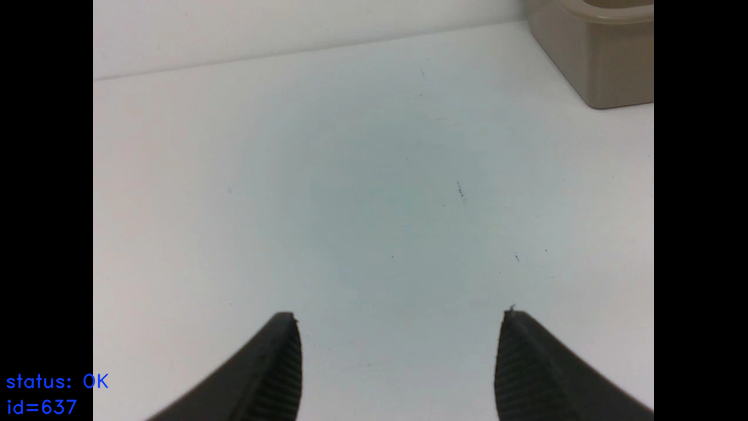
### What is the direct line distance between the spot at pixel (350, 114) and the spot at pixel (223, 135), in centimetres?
10.9

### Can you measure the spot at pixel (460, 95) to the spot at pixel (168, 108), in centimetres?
26.8

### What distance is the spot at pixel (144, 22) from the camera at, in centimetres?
52.9

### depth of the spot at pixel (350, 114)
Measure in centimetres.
45.9

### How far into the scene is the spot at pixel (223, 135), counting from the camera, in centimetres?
45.5

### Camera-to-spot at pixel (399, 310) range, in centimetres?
30.0

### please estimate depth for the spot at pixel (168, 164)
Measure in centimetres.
43.2

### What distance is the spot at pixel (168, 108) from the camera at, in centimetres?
49.7

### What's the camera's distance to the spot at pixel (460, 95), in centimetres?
46.1

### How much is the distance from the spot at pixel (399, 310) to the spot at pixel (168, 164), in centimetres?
24.2

